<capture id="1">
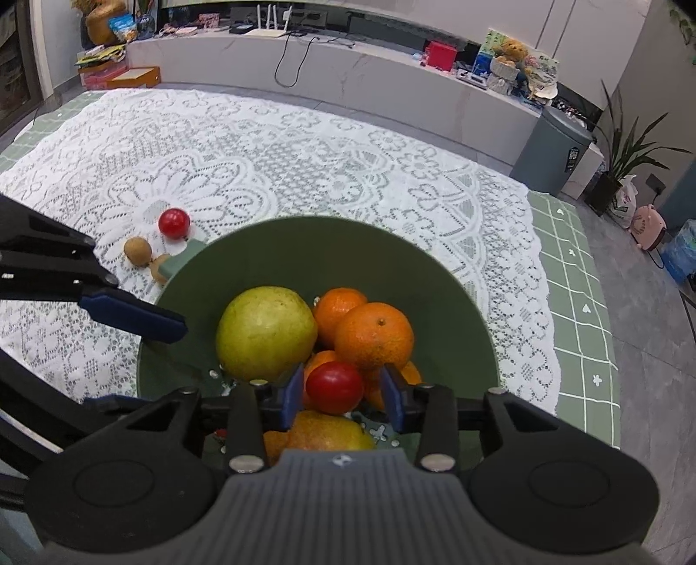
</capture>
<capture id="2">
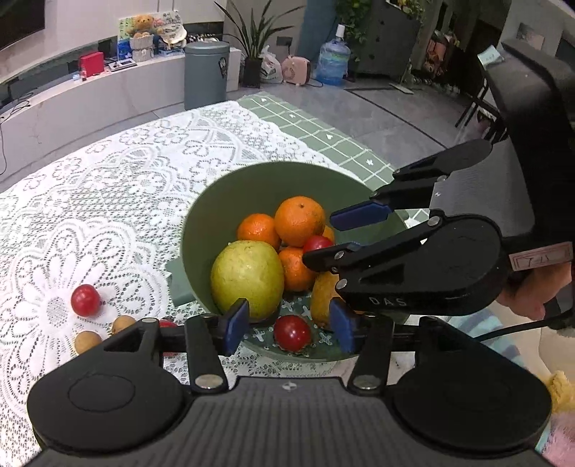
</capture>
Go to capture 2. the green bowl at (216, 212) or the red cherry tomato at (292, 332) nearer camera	the red cherry tomato
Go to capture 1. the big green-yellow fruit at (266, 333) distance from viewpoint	18.6 centimetres
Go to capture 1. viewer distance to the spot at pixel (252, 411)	8.2 centimetres
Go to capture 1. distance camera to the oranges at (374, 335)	17.9 centimetres
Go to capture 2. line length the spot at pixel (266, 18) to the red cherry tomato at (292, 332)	207.2 centimetres
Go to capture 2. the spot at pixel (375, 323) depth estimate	9.6 centimetres
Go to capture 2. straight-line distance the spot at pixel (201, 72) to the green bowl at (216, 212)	132.6 centimetres
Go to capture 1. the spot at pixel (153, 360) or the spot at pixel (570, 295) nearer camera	the spot at pixel (153, 360)
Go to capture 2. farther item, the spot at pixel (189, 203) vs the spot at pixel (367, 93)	the spot at pixel (367, 93)
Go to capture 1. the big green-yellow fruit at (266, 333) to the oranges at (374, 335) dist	6.2 centimetres
